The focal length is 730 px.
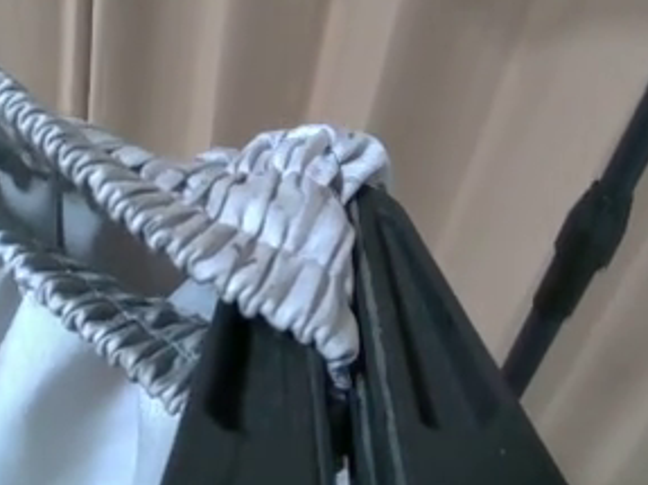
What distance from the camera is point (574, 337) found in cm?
85.5

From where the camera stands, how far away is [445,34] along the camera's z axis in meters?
0.725

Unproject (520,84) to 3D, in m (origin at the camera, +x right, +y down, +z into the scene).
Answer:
(0.186, -0.151, 0.717)

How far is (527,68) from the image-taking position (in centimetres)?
70.7

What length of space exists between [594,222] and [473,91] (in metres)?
0.332

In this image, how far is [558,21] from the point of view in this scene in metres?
0.675

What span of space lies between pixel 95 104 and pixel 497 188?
0.490 m

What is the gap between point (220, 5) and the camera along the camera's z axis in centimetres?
80.4

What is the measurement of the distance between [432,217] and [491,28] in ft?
0.726

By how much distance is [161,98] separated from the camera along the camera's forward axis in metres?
0.888

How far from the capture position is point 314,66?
799mm

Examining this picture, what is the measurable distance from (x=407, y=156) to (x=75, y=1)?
0.433 meters

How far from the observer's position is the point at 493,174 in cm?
77.7

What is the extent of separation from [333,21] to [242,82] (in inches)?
4.93

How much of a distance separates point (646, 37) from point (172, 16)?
49.0cm

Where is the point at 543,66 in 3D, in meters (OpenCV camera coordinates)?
(0.203, -0.165, 0.702)

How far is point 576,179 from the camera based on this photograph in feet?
2.443

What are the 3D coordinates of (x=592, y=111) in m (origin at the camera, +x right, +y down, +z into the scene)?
(0.251, -0.123, 0.708)
